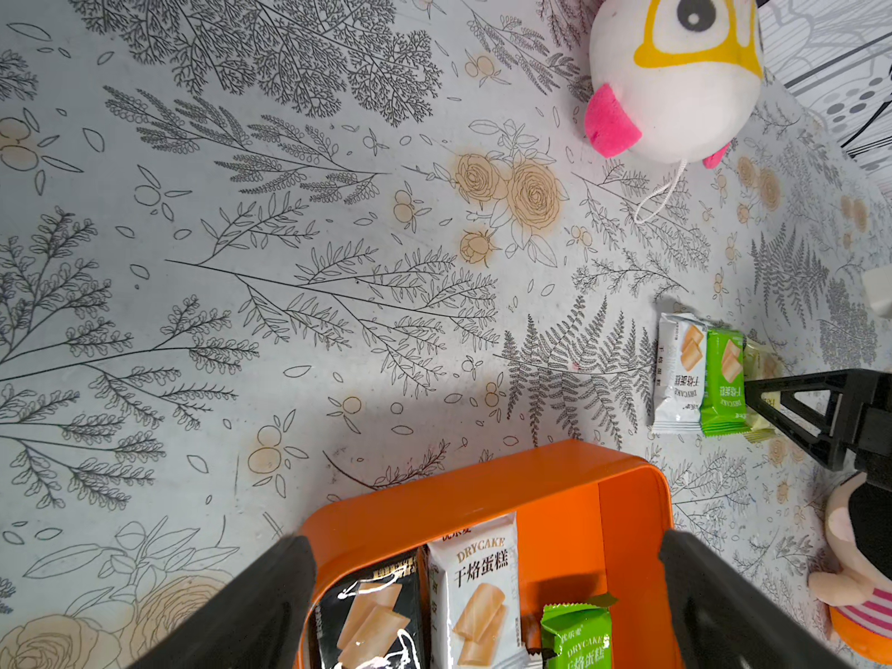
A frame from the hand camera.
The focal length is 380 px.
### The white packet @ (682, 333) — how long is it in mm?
~83mm.

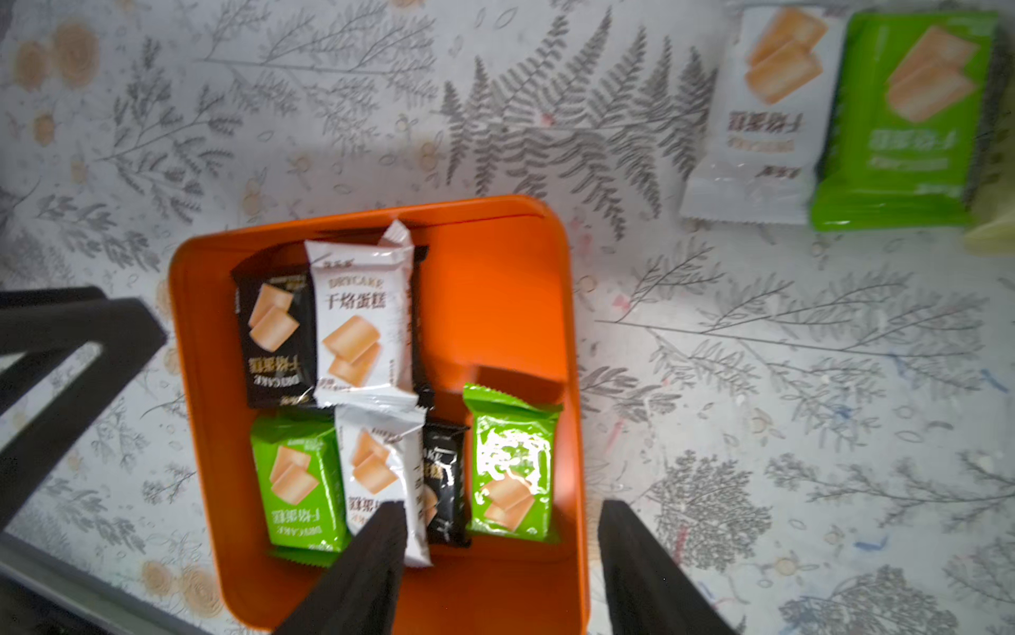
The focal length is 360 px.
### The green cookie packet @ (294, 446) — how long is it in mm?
~78mm.

